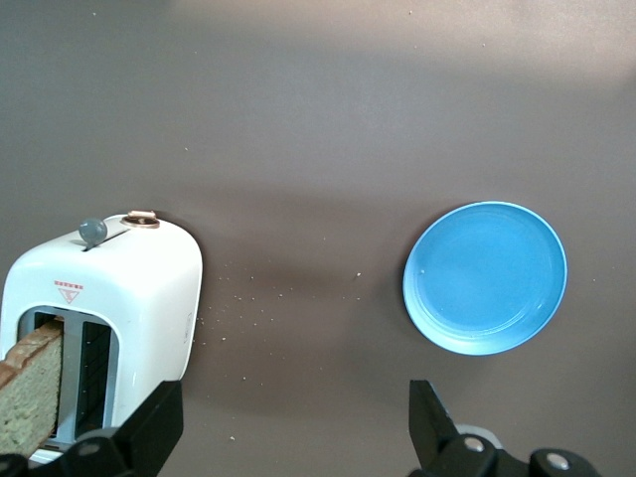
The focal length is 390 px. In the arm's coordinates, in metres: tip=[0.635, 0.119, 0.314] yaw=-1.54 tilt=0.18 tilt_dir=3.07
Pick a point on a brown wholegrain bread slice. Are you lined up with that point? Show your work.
Brown wholegrain bread slice: at (32, 365)
Where the gripper would land: (317, 223)
Gap right in the picture ~ -0.228 m
Gap up in the picture ~ -0.069 m
Picture right, in the arm's axes = (cos(yaw), sin(yaw)) = (cos(-1.54), sin(-1.54)) = (0.031, -1.000)
Picture up, in the arm's axes = (-sin(yaw), cos(yaw)) = (1.000, 0.031)
Move = gap right * picture right + gap up * picture up = -0.228 * (0.031, -1.000) + (-0.069) * (1.000, 0.031) = (-0.076, 0.226) m
Goal = tip + move = (0.635, 0.119) + (-0.076, 0.226) = (0.559, 0.345) m
Length of the move = sqrt((-0.076)**2 + 0.226**2) = 0.238 m
Lined up (within 0.02 m)? 0.238 >= 0.02, so no
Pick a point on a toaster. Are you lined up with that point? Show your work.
Toaster: at (122, 288)
Where the gripper would land: (317, 223)
Gap right in the picture ~ -0.161 m
Gap up in the picture ~ -0.016 m
Picture right, in the arm's axes = (cos(yaw), sin(yaw)) = (cos(-1.54), sin(-1.54)) = (0.031, -1.000)
Picture up, in the arm's axes = (-sin(yaw), cos(yaw)) = (1.000, 0.031)
Move = gap right * picture right + gap up * picture up = -0.161 * (0.031, -1.000) + (-0.016) * (1.000, 0.031) = (-0.021, 0.161) m
Goal = tip + move = (0.635, 0.119) + (-0.021, 0.161) = (0.614, 0.280) m
Length of the move = sqrt((-0.021)**2 + 0.161**2) = 0.162 m
Lined up (within 0.02 m)? 0.162 >= 0.02, so no
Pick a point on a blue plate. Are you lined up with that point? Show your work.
Blue plate: at (487, 270)
Where the gripper would land: (317, 223)
Gap right in the picture ~ 0.212 m
Gap up in the picture ~ -0.064 m
Picture right, in the arm's axes = (cos(yaw), sin(yaw)) = (cos(-1.54), sin(-1.54)) = (0.031, -1.000)
Picture up, in the arm's axes = (-sin(yaw), cos(yaw)) = (1.000, 0.031)
Move = gap right * picture right + gap up * picture up = 0.212 * (0.031, -1.000) + (-0.064) * (1.000, 0.031) = (-0.057, -0.214) m
Goal = tip + move = (0.635, 0.119) + (-0.057, -0.214) = (0.578, -0.095) m
Length of the move = sqrt((-0.057)**2 + (-0.214)**2) = 0.221 m
Lined up (within 0.02 m)? 0.221 >= 0.02, so no
